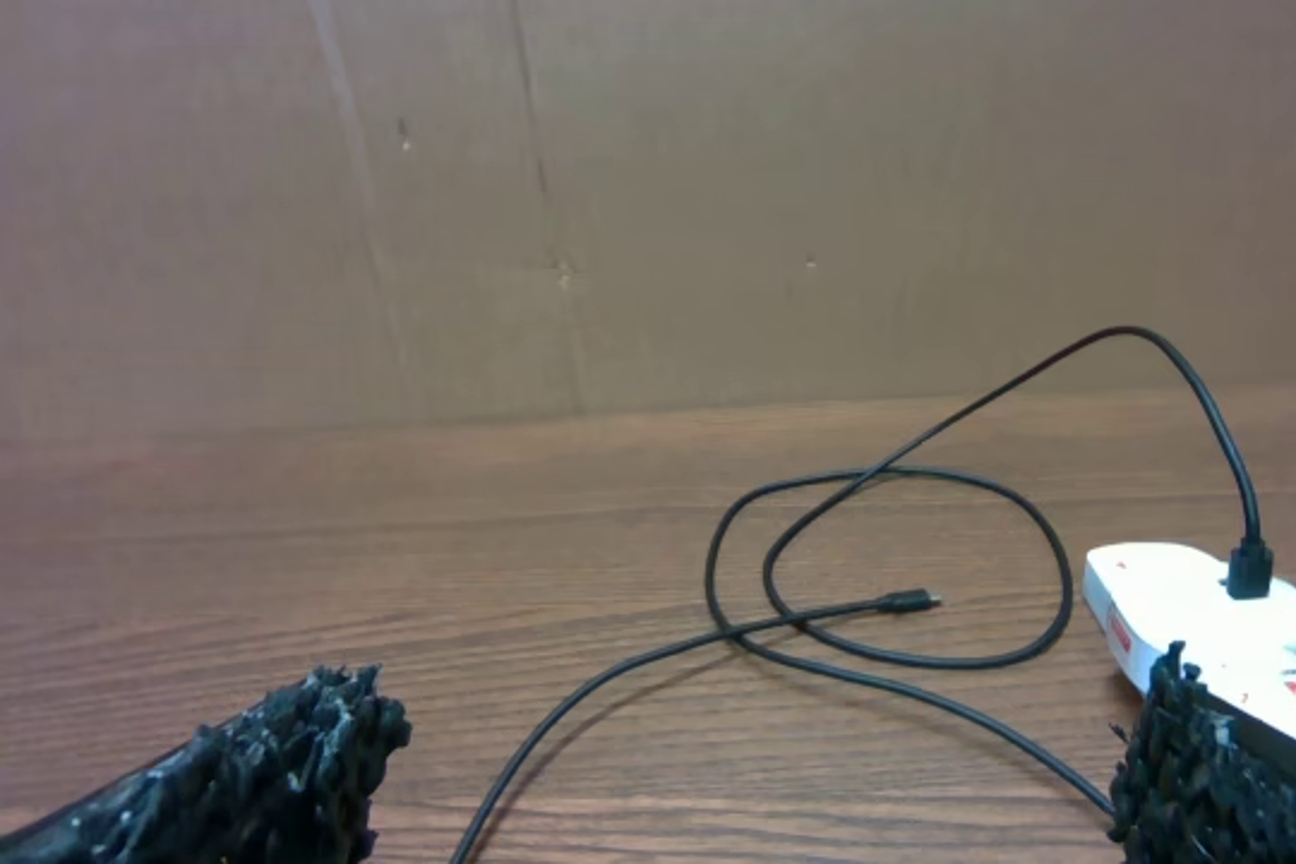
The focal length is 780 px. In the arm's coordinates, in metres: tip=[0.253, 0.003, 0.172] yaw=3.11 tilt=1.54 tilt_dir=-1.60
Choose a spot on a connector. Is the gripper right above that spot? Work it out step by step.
Connector: at (1251, 567)
Where the gripper would land: below the image
Gap right in the image ≈ 0.175 m
Gap up in the image ≈ 0.169 m
Image right, in the arm's axes = (cos(yaw), sin(yaw)) = (cos(3.11), sin(3.11)) = (-1.000, 0.032)
Image up, in the arm's axes = (-sin(yaw), cos(yaw)) = (-0.032, -1.000)
Move = gap right × image right + gap up × image up = 0.175 × (-1.000, 0.032) + 0.169 × (-0.032, -1.000) = (-0.180, -0.163) m
Target = tip + move = (0.253, 0.003) + (-0.180, -0.163) = (0.073, -0.160) m
Distance to move = √((-0.180)² + (-0.163)²) = 0.243 m
Lined up (within 0.02 m)? 0.243 ≥ 0.02, so no
